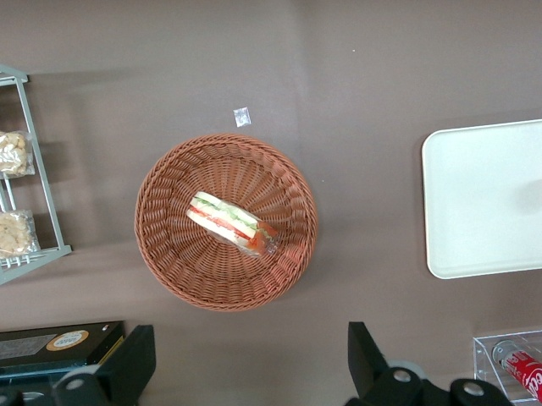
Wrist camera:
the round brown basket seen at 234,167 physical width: 29.3 cm.
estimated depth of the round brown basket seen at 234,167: 56.0 cm.
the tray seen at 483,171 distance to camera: 56.8 cm.
